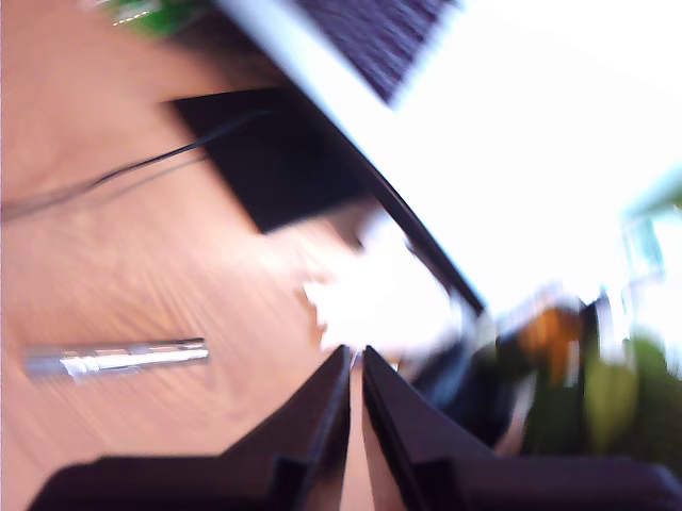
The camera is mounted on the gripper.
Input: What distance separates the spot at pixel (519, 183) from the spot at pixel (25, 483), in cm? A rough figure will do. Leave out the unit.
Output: 35
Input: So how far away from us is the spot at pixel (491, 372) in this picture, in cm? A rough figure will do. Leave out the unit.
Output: 46
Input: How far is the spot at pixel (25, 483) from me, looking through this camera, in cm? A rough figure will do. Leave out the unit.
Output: 27
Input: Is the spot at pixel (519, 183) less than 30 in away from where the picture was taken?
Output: Yes
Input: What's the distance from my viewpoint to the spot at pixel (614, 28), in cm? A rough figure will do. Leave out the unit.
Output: 28
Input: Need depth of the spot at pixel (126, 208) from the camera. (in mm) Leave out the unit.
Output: 420
